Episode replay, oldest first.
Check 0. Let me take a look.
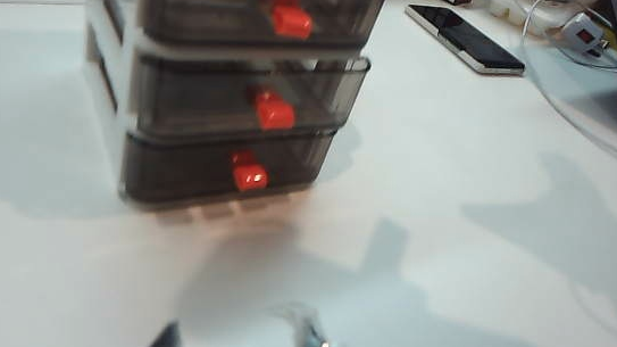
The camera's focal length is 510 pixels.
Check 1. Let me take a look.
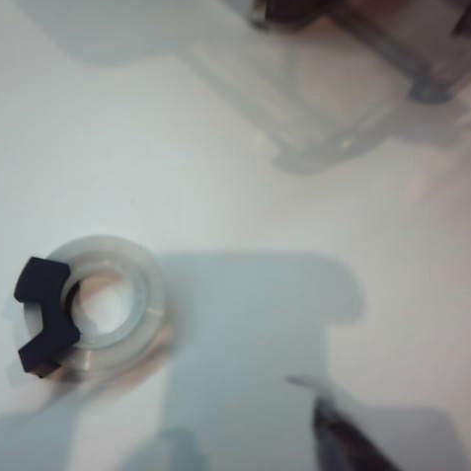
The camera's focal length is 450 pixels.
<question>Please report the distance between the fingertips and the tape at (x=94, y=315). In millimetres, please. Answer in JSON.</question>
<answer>{"result_mm": 78}</answer>
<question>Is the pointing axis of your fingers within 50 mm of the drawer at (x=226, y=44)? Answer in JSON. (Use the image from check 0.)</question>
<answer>{"result": true}</answer>
